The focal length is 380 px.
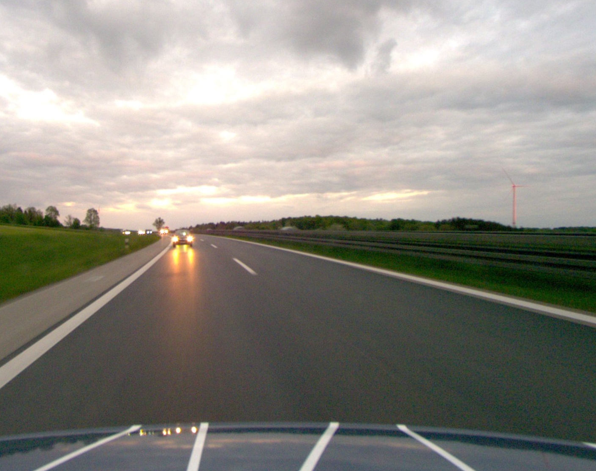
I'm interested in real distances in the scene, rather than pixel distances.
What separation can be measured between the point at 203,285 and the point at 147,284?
1.85 metres

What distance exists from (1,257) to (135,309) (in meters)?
9.91

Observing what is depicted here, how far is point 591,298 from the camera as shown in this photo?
8521mm

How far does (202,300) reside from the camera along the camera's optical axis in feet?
28.0

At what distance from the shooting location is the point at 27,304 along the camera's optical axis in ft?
24.9

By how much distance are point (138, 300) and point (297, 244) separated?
19.1m

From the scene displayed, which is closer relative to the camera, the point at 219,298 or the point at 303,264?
the point at 219,298

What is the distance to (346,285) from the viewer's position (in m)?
11.2

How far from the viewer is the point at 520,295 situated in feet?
30.4

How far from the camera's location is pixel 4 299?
754 centimetres

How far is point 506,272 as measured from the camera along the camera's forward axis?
372 inches

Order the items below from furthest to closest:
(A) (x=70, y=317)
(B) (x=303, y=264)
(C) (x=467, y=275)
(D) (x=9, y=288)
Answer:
(B) (x=303, y=264) > (C) (x=467, y=275) > (D) (x=9, y=288) > (A) (x=70, y=317)

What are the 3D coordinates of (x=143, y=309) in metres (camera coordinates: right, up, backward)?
(-3.24, -1.53, -7.48)

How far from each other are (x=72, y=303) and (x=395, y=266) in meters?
10.5

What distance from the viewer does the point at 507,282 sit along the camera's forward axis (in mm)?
10262

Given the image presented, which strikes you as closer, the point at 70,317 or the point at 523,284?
the point at 70,317

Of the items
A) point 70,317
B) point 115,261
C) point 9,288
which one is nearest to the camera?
point 70,317

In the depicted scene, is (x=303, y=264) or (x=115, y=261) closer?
(x=303, y=264)

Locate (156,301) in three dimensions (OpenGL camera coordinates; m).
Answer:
(-3.27, -1.52, -8.29)

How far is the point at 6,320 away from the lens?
6147 mm

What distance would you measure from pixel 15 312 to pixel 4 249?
35.7 ft

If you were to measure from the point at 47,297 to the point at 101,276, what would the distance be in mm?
4347

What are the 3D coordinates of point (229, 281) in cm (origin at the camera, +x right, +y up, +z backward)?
(-222, -141, -1172)
